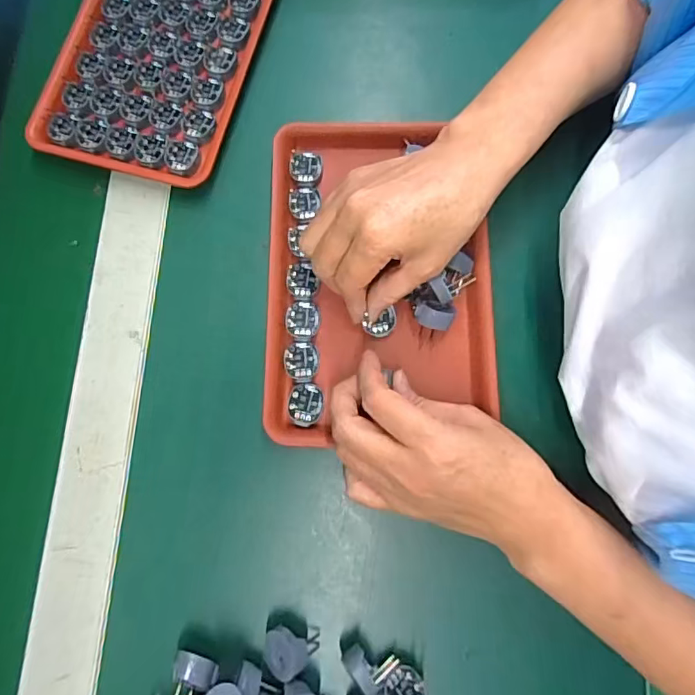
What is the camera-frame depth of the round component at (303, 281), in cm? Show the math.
Edge pixels: (302, 261), (302, 301)
True size parallel to the image plane ≈ 3.0 cm
Apparent size = 301 − 261 = 40 px
Focal length ≈ 510 px
Distance from the camera = focal length × true size ÷ apparent size = 510 × 3.0 ÷ 40 = 38.2 cm
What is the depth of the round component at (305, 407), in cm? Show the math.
Edge pixels: (305, 382), (305, 428)
True size parallel to the image plane ≈ 3.2 cm
Apparent size = 428 − 382 = 46 px
Distance from the camera = focal length × true size ÷ apparent size = 510 × 3.2 ÷ 46 = 35.5 cm
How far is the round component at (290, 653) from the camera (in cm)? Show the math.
Edge pixels: (285, 625), (285, 684)
True size parallel to the image plane ≈ 3.7 cm
Apparent size = 684 − 625 = 59 px
Distance from the camera = focal length × true size ÷ apparent size = 510 × 3.7 ÷ 59 = 32.0 cm
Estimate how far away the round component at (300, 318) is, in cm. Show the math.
Edge pixels: (302, 301), (302, 340)
True size parallel to the image plane ≈ 2.8 cm
Apparent size = 340 − 301 = 39 px
Distance from the camera = focal length × true size ÷ apparent size = 510 × 2.8 ÷ 39 = 36.6 cm
